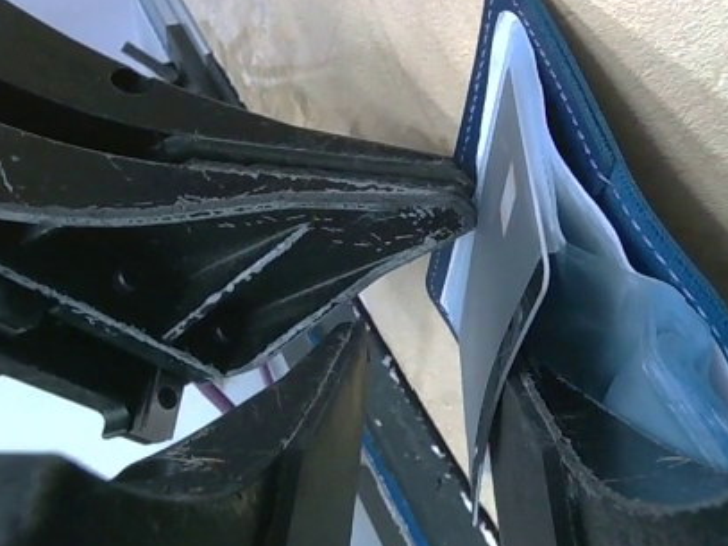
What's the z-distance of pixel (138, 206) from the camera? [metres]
0.143 metres
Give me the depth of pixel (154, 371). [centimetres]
18.6 centimetres
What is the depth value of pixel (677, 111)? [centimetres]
10.3 centimetres
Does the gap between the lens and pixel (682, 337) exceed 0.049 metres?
Yes
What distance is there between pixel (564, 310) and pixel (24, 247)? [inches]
4.3 inches
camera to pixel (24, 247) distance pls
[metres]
0.151 metres
